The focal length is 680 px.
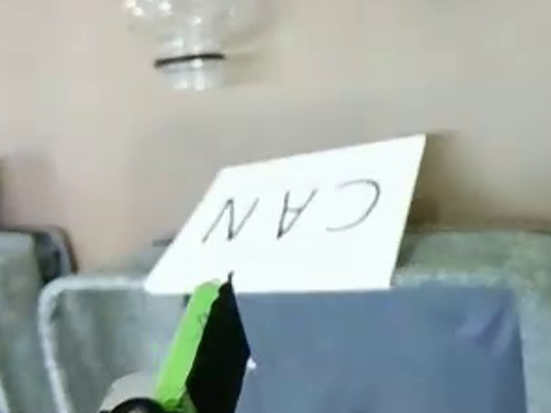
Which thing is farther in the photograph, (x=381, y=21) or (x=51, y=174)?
(x=51, y=174)

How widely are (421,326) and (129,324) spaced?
7.49 inches

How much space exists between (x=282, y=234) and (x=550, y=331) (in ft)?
0.427

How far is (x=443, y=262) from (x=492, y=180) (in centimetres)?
8.6

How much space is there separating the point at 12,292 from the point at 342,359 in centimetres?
22.4

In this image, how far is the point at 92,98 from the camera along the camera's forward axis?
45.1 centimetres

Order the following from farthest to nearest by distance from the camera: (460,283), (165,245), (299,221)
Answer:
(165,245) → (299,221) → (460,283)

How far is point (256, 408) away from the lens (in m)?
0.431

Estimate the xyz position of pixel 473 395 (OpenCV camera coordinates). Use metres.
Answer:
(0.109, 0.110, 0.367)

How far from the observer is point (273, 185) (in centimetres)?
35.7

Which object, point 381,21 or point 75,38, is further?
point 75,38

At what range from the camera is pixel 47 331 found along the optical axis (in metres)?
0.393

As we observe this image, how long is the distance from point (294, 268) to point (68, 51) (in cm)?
26.3

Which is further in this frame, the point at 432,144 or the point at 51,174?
the point at 51,174

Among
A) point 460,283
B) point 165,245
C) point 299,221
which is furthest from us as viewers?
point 165,245

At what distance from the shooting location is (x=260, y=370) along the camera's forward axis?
1.390 ft

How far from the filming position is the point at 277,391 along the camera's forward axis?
0.421 m

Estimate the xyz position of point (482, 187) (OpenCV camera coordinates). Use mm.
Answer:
(108, -9, 344)

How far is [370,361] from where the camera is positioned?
388 mm

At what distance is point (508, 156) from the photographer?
336mm

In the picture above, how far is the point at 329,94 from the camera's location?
376mm

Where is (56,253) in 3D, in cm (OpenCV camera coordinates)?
(-16.0, 3.6, 47.9)

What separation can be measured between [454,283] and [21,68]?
0.363 metres
